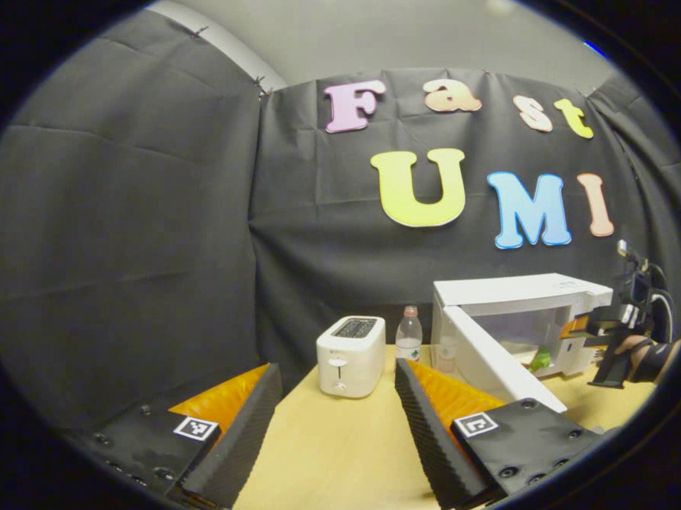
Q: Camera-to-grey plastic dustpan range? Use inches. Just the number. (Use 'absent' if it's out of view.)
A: absent
Q: Point to the microwave door, then give the depth in inches. (Use 'absent' if it's out of view.)
A: [497, 357], 9.1 inches
Q: Point to the bottle, then give the depth in inches. (Use 'absent' if it's out of view.)
A: [409, 335], 23.1 inches
Q: Length of the straight line joining the point at [212, 286] and the point at [466, 128]? Use inches. Just the number.
A: 48.1
Q: how far apart the toaster at pixel [350, 355] and the point at [150, 217]
Use inches. Just the number. (Use 'absent' if it's out of view.)
A: 26.3
